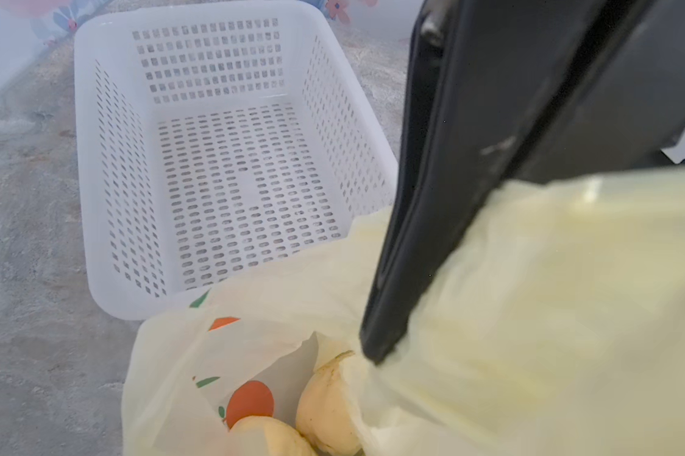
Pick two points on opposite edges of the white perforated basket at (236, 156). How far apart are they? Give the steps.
Real span ~ 26.6 cm
Opposite edges: (79, 170), (385, 141)
Span in pixels = sqrt((385 - 79)**2 + (170 - 141)**2) = 307 px
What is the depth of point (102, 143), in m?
0.369
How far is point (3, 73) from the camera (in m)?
0.518
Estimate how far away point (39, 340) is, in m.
0.370
